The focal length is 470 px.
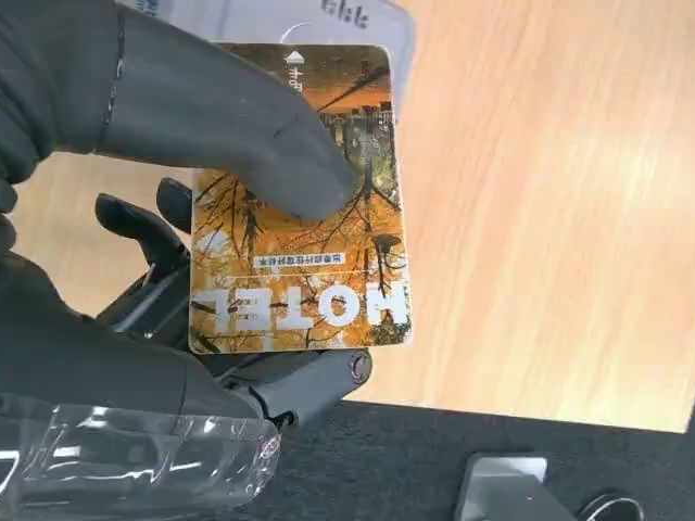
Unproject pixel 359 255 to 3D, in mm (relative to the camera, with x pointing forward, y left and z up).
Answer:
(120, -3, 1)

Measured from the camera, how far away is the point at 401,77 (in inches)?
9.29

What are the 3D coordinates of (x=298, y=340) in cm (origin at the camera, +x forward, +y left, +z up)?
(11.6, 1.2, -2.0)

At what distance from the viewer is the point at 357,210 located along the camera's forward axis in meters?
0.121

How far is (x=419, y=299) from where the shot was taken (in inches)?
10.59

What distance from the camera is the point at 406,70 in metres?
0.236

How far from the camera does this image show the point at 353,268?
4.70 inches

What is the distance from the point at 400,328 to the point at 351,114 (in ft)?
0.188

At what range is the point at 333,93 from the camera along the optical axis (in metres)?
0.125

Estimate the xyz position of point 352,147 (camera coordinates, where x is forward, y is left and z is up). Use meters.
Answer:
(0.123, -0.001, 0.030)

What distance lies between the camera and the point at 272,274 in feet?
0.388

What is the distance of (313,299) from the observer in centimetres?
11.8

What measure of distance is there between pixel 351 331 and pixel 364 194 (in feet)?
0.115

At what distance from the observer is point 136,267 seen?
20.6 centimetres

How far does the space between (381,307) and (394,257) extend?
0.043ft
